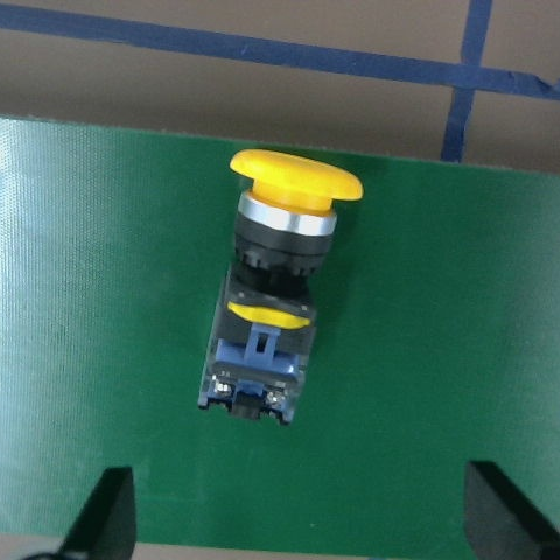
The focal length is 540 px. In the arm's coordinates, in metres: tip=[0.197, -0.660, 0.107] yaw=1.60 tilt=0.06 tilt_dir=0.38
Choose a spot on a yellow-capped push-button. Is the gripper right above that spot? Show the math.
Yellow-capped push-button: pixel (301, 186)
Where the gripper would land: (287, 427)
Gap right in the image ≈ 0.002 m
Gap up in the image ≈ 0.086 m
Image right, in the arm's axes = (cos(yaw), sin(yaw)) = (cos(1.60), sin(1.60)) = (-0.029, 1.000)
Image up, in the arm's axes = (-sin(yaw), cos(yaw)) = (-1.000, -0.029)
Move = gap right · image right + gap up · image up = 0.002 · (-0.029, 1.000) + 0.086 · (-1.000, -0.029) = (-0.086, 0.000) m
Goal = tip + move = (0.197, -0.660) + (-0.086, 0.000) = (0.111, -0.660) m
Distance to move = √((-0.086)² + 0.000²) = 0.086 m
Lined up (within 0.02 m)? 0.086 ≥ 0.02, so no
